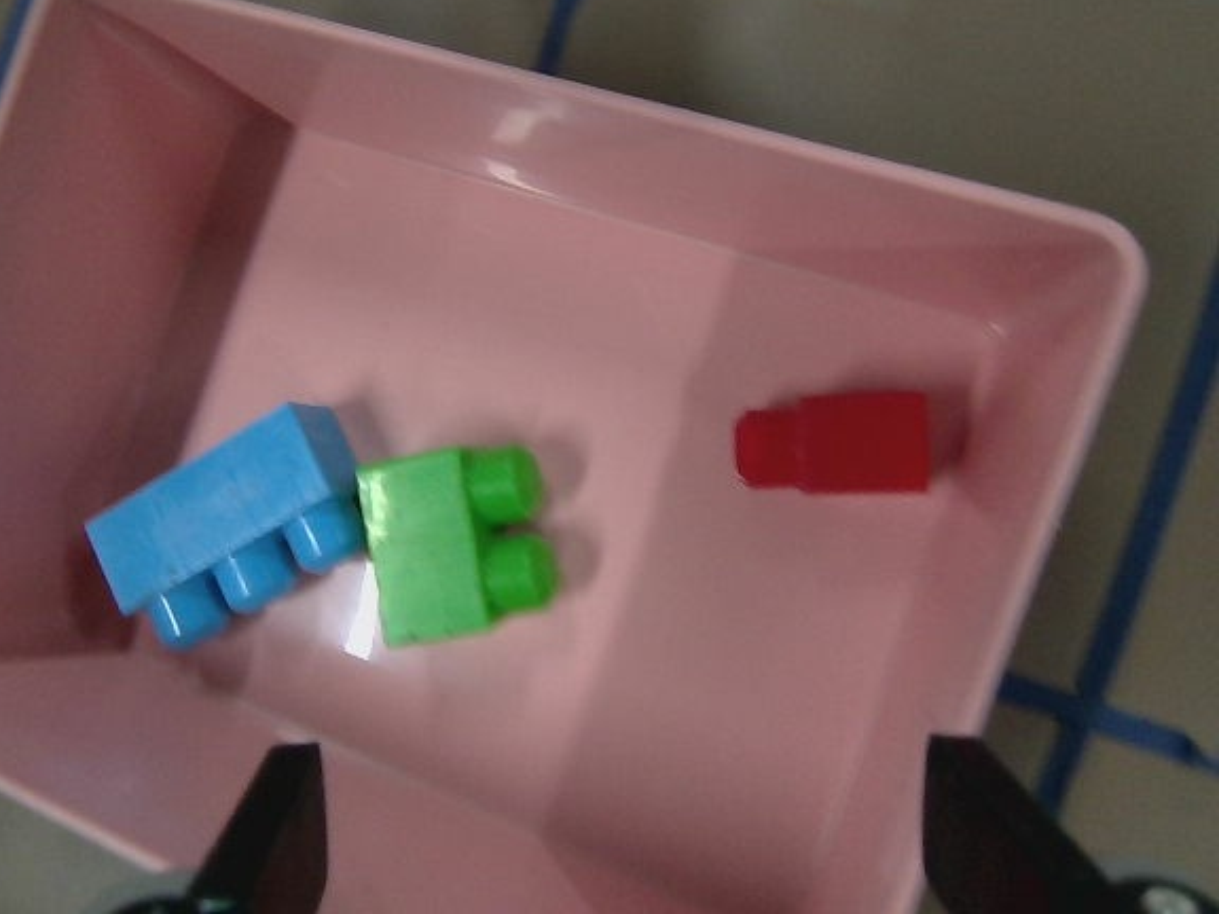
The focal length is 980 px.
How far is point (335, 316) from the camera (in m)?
0.380
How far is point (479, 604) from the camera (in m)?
0.322
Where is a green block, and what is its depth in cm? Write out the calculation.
Location: (453, 574)
Edge pixels: (444, 451), (474, 631)
Span in the image = sqrt((474 - 444)^2 + (631 - 451)^2) = 182 px
Actual span ≈ 6.0 cm
Distance from the camera = focal length * actual span / span in the image = 980 * 6.0 / 182 = 32.3 cm
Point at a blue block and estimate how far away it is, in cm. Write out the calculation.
Location: (214, 538)
Edge pixels: (115, 596), (354, 460)
Span in the image = sqrt((354 - 115)^2 + (596 - 460)^2) = 275 px
Actual span ≈ 9.9 cm
Distance from the camera = focal length * actual span / span in the image = 980 * 9.9 / 275 = 35.3 cm
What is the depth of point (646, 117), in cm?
25.2
